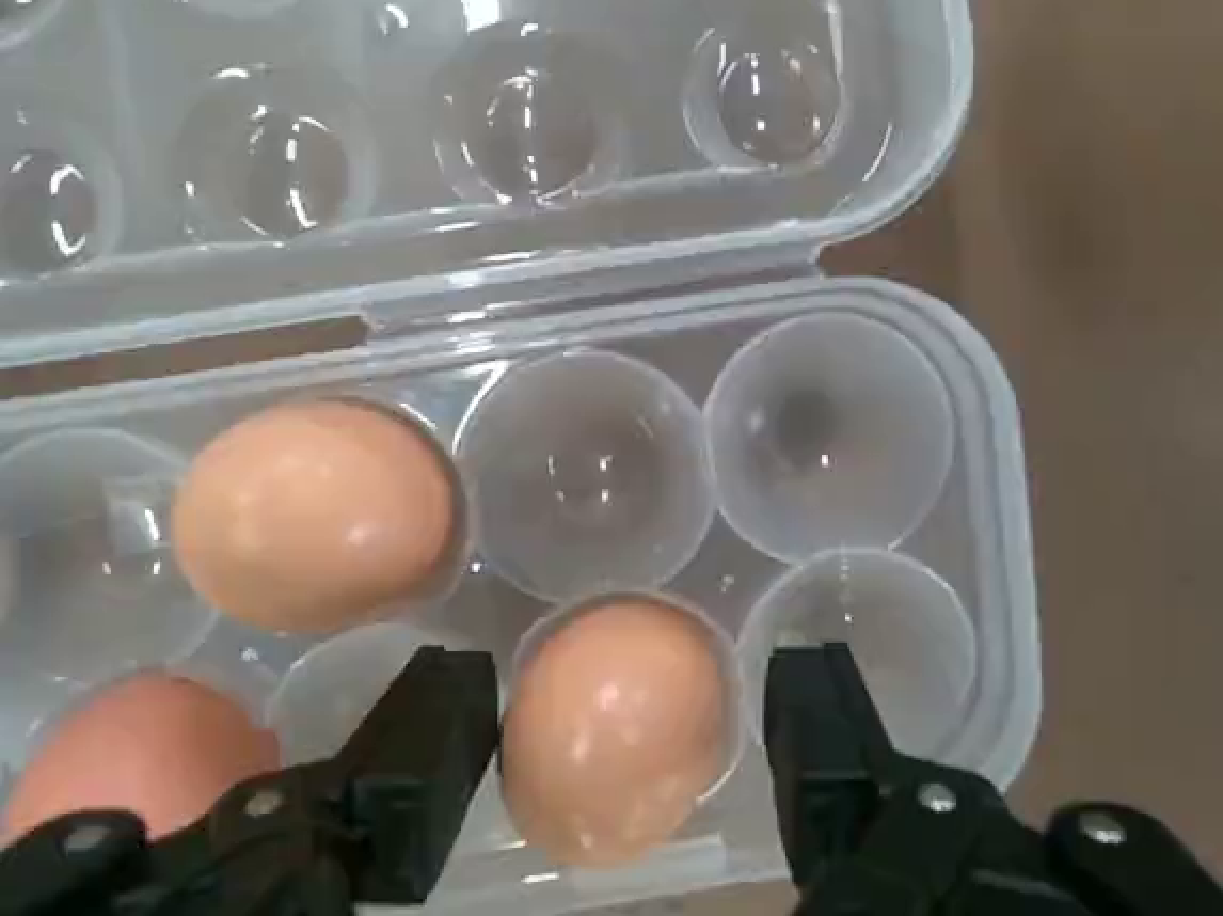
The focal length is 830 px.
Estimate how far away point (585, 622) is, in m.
0.15
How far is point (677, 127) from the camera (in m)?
0.16
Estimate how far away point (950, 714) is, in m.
0.17
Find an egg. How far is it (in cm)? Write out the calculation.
Location: (620, 714)
Edges: (618, 592), (618, 861)
Span in pixels = 861 - 592 = 269 px
Physical span ~ 4.7 cm
Distance = focal length * physical span / span in pixels = 830 * 4.7 / 269 = 14.5 cm
